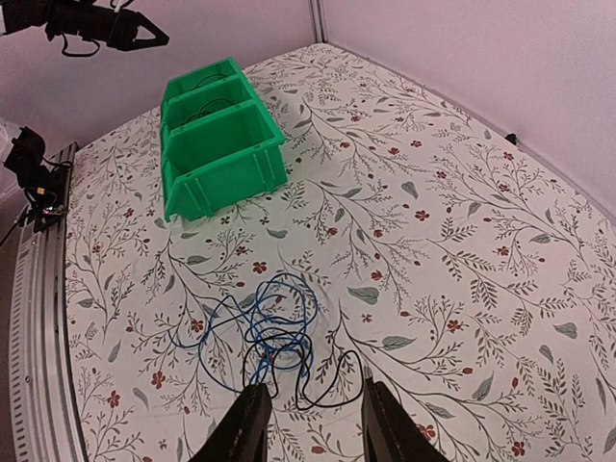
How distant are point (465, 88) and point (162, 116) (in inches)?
22.51

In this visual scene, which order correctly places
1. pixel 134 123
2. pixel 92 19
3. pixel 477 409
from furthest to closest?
1. pixel 134 123
2. pixel 92 19
3. pixel 477 409

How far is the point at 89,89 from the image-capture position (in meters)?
0.624

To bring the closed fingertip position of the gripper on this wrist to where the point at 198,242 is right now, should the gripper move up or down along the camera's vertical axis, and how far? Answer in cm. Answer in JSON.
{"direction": "up", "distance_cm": 3.5}

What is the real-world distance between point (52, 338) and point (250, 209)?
335 mm

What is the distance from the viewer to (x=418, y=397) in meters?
0.253

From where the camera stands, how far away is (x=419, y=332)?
0.291 metres

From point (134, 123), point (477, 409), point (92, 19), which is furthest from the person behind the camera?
point (134, 123)

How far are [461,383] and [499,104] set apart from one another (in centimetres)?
44.5

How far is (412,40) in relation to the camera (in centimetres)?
55.9

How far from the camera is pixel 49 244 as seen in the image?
0.451 meters

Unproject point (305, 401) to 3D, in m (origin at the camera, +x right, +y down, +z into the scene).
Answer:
(-0.003, 0.155, 0.266)

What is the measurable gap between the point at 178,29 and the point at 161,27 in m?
0.044

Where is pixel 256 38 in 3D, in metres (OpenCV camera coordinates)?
(-0.139, -0.504, 0.762)

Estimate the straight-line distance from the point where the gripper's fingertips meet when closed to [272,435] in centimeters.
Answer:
20.5

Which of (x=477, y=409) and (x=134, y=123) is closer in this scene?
(x=477, y=409)

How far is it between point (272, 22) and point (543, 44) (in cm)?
66.4

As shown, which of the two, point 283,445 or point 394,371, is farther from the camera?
point 394,371

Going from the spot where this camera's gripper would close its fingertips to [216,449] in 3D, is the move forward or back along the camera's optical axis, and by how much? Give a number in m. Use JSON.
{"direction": "back", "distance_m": 0.034}

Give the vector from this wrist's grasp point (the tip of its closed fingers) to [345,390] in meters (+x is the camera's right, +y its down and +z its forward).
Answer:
(0.031, 0.092, 0.174)

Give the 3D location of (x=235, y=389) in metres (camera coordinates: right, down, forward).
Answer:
(-0.070, 0.152, 0.280)

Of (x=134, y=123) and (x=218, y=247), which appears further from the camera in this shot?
(x=134, y=123)

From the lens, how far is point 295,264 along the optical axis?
0.361m

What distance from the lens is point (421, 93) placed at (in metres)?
0.555

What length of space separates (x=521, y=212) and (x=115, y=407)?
0.529m

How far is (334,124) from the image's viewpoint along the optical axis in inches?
20.54

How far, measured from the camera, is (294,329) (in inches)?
12.31
